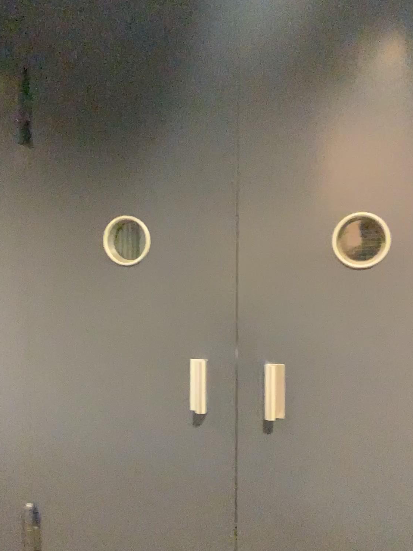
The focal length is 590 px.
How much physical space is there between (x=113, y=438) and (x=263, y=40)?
63.1 inches

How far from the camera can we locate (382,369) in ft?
6.66

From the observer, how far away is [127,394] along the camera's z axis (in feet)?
7.61

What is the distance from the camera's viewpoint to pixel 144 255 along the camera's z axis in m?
2.27

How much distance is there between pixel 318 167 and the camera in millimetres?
2073

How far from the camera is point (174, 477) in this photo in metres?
2.27

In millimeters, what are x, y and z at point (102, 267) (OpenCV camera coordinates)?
(-407, -33, 2326)

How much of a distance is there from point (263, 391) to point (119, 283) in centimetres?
69

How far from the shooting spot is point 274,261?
213 centimetres

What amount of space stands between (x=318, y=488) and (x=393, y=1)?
5.57 ft

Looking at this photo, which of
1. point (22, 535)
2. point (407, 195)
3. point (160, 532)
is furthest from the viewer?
point (22, 535)

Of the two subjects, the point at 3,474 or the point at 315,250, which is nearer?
the point at 315,250

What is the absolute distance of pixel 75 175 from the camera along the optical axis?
7.71 feet

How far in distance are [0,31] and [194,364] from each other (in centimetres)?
154

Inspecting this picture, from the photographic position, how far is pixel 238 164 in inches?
84.8

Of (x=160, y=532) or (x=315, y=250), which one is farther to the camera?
(x=160, y=532)

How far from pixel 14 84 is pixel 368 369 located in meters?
1.77

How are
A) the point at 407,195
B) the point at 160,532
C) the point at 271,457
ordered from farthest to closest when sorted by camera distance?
1. the point at 160,532
2. the point at 271,457
3. the point at 407,195

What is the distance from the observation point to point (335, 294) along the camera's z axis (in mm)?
2069

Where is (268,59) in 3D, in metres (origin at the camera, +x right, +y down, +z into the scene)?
(0.22, -0.76, 2.11)

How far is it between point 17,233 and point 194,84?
937 mm

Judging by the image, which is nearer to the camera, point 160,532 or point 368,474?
point 368,474

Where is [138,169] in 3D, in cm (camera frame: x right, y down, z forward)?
(-26, -40, 227)
